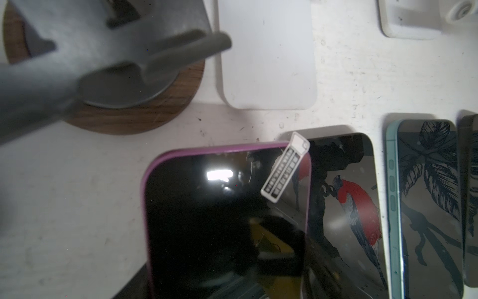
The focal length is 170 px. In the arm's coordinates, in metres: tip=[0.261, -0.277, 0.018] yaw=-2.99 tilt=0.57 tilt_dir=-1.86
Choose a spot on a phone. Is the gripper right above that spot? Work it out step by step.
Phone: at (422, 158)
Spot straight below the gripper: (231, 233)
Offset right in the image ≈ 0.157 m
Offset up in the image ≈ 0.043 m
Image right, in the arm's axes = (cos(yaw), sin(yaw)) = (cos(-2.99), sin(-2.99)) = (-0.989, -0.151)
Image up, in the arm's axes = (-sin(yaw), cos(yaw)) = (0.151, -0.989)
Move = offset right × image right + offset up × image up = 0.157 × (-0.989, -0.151) + 0.043 × (0.151, -0.989) = (-0.149, -0.066) m
Goal = tip + move = (0.261, -0.277) + (-0.149, -0.066) = (0.112, -0.343) m
Distance to move = √((-0.149)² + (-0.066)²) = 0.163 m
Lined up (within 0.02 m)? 0.163 ≥ 0.02, so no
